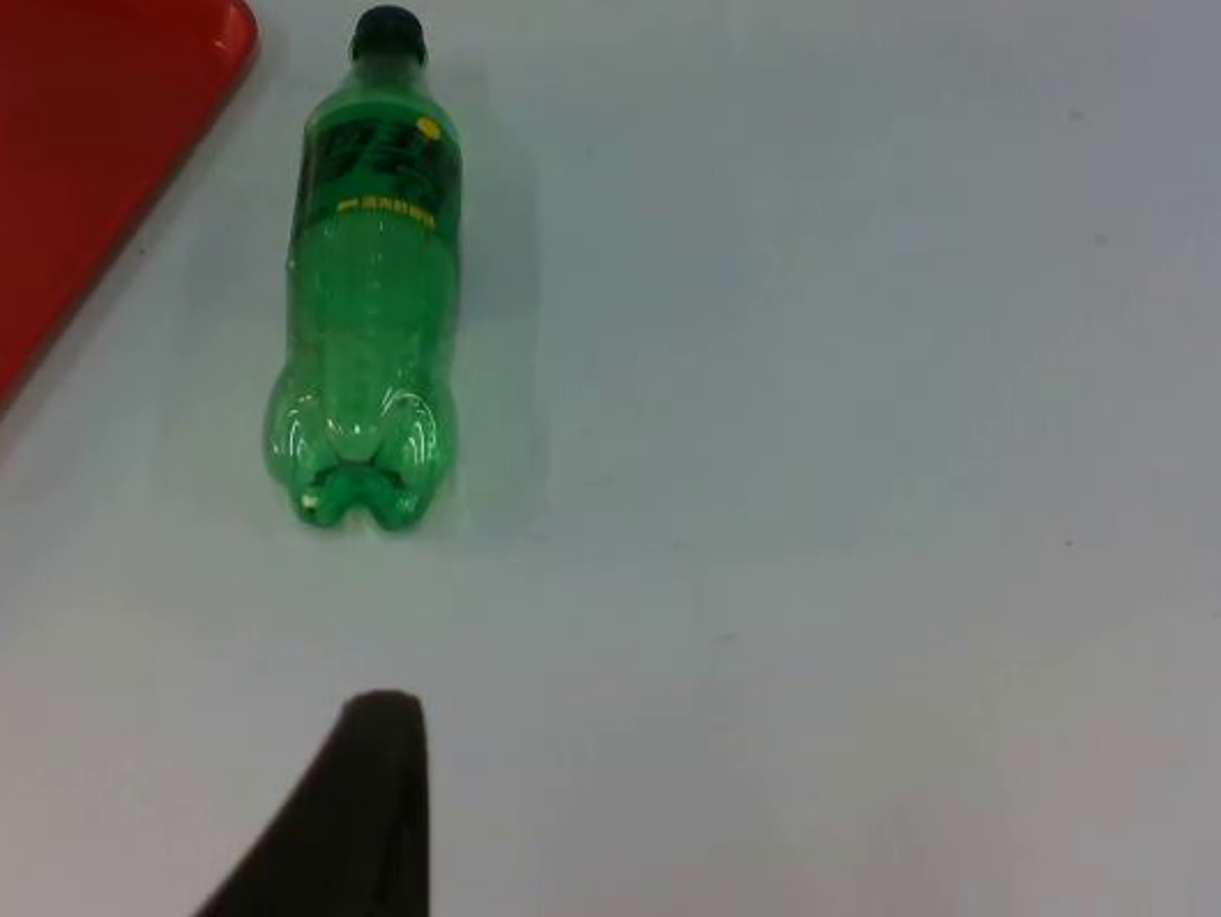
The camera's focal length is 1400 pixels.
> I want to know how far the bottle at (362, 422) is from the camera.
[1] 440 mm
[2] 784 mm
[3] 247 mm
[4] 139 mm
[1] 440 mm
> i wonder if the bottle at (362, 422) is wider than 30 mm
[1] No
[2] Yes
[2] Yes
